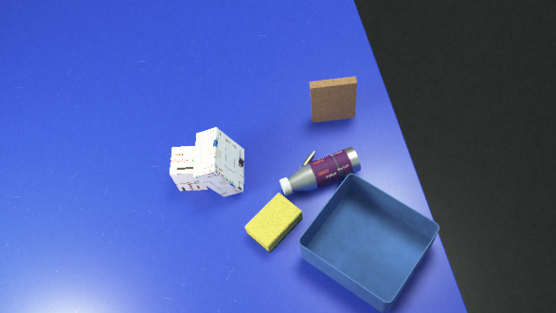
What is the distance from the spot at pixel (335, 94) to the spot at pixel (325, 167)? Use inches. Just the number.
5.3

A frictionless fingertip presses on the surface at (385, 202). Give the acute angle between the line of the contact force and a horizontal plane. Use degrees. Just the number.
0

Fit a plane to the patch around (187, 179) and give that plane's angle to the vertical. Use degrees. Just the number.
0

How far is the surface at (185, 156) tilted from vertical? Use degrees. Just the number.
90

